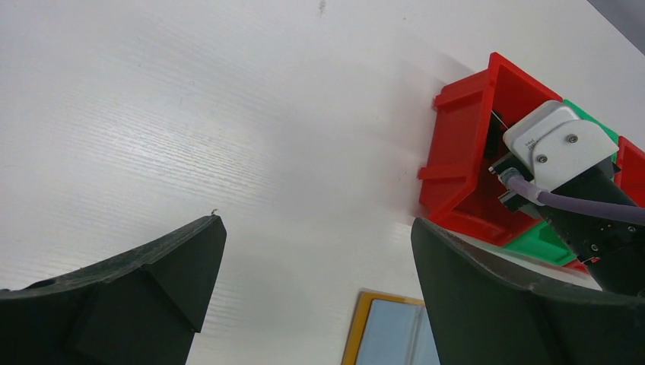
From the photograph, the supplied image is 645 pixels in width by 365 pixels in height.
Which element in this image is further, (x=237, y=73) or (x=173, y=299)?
(x=237, y=73)

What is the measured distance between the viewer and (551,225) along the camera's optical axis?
0.875ft

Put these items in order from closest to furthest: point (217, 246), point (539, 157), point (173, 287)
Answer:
point (173, 287) → point (217, 246) → point (539, 157)

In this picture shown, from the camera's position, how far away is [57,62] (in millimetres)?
238

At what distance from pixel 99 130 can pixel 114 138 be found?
1.2cm

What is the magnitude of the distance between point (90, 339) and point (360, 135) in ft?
0.992

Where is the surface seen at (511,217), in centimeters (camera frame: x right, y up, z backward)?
(21.2, -3.6, -37.6)

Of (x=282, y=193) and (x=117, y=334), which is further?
(x=282, y=193)

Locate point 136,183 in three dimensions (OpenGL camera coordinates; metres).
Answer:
(-0.149, 0.002, -0.256)

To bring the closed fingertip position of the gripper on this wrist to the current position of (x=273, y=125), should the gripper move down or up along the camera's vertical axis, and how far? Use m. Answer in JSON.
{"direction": "up", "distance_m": 0.073}

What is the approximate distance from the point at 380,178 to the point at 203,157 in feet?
0.588

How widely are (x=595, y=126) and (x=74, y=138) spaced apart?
0.357 meters

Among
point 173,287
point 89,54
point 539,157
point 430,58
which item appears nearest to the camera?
point 173,287

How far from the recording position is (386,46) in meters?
0.364

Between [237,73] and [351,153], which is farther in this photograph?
[351,153]

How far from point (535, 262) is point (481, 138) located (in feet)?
0.836

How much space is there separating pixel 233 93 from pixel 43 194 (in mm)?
159

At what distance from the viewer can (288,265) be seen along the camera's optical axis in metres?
0.306

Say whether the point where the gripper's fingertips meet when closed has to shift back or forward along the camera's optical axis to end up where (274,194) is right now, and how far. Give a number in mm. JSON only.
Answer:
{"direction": "forward", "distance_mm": 154}

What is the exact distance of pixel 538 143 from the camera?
0.704ft

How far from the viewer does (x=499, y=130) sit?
391mm

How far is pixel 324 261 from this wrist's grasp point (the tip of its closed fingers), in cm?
18.1

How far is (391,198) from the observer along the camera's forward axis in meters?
0.359

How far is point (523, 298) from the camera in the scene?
0.207 feet

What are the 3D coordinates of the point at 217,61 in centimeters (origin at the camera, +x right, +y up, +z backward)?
(-9.6, 10.9, -28.6)

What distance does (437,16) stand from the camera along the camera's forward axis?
1.310ft

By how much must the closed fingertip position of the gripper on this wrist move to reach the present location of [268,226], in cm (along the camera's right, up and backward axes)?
(-4.8, -2.0, -15.0)
